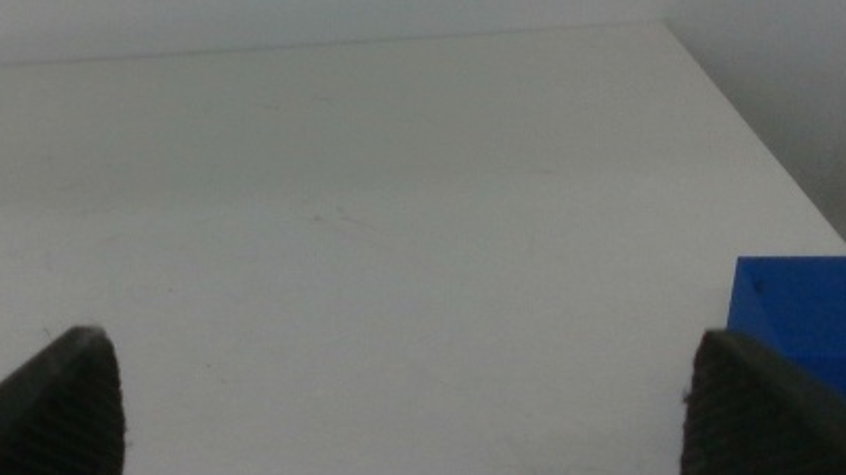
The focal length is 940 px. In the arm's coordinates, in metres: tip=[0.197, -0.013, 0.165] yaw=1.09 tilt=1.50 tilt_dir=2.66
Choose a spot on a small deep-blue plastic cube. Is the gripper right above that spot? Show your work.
Small deep-blue plastic cube: at (840, 338)
Going straight down, the gripper lands: below the image
Error right in the image ≈ 0.131 m
Error up in the image ≈ 0.140 m
Image right, in the arm's axes = (cos(yaw), sin(yaw)) = (cos(1.09), sin(1.09)) = (0.462, 0.887)
Image up, in the arm's axes = (-sin(yaw), cos(yaw)) = (-0.887, 0.462)
Move = error right * image right + error up * image up = 0.131 * (0.462, 0.887) + 0.140 * (-0.887, 0.462) = (-0.064, 0.181) m
Target = tip + move = (0.197, -0.013) + (-0.064, 0.181) = (0.133, 0.168) m
Length of the move = sqrt((-0.064)^2 + 0.181^2) = 0.192 m
Lined up (within 0.02 m)? 0.192 >= 0.02, so no
